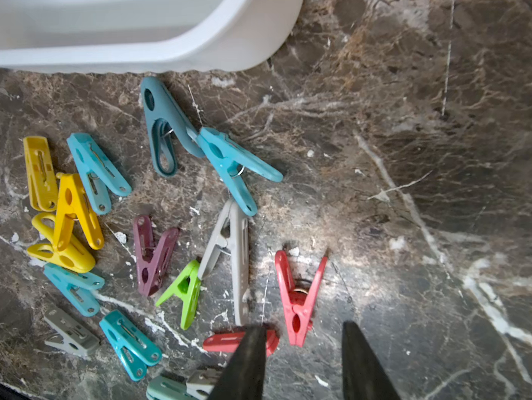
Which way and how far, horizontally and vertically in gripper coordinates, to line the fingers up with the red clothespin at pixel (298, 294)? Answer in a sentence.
The in-plane displacement from the gripper axis to the red clothespin at pixel (298, 294) amounts to 0.3 cm left and 3.8 cm down.
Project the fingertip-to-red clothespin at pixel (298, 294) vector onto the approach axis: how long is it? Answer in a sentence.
Depth-wise, along the approach, the red clothespin at pixel (298, 294) lies in front of the fingers by 5.5 cm.
